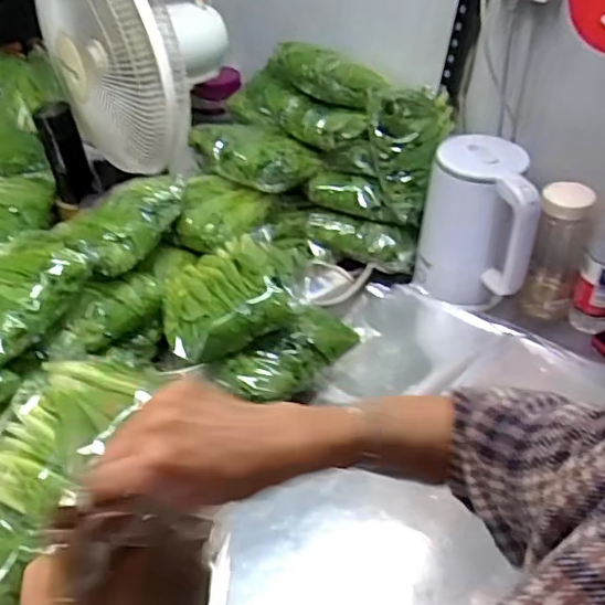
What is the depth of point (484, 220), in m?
0.865
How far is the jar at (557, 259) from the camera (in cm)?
91.0
